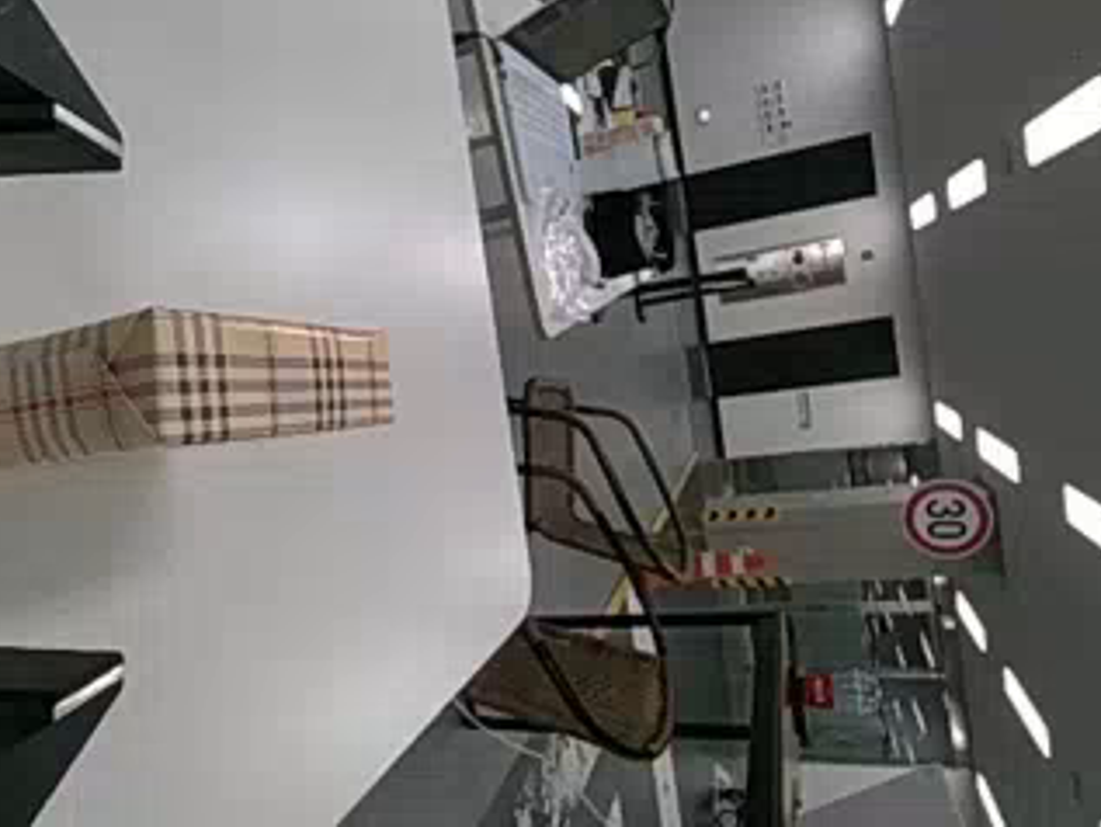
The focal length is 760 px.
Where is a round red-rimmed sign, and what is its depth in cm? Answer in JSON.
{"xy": [949, 519], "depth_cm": 422.7}
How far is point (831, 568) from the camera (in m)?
7.364
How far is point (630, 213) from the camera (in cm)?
152.9
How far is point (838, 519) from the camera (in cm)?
733.1
